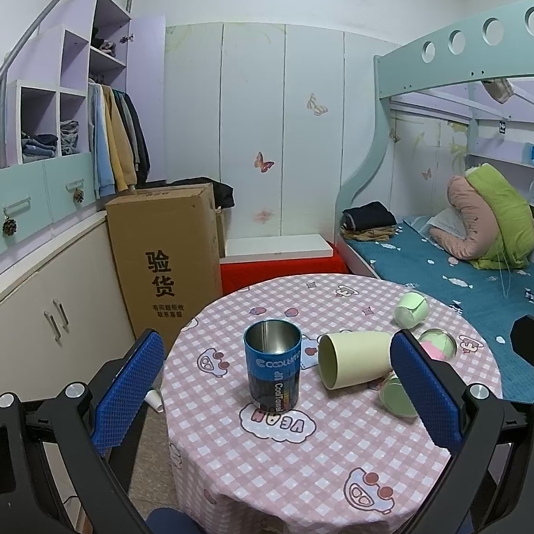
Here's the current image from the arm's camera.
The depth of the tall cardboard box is 114 cm.
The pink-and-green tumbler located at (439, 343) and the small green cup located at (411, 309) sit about 11 cm from each other.
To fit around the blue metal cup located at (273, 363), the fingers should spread 6 cm.
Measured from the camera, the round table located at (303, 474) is 24 cm away.
